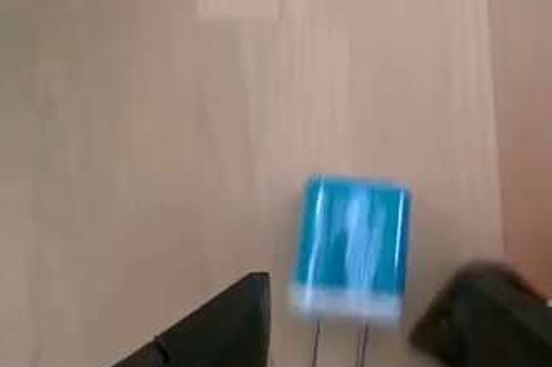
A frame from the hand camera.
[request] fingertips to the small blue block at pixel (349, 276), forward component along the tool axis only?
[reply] 23 mm
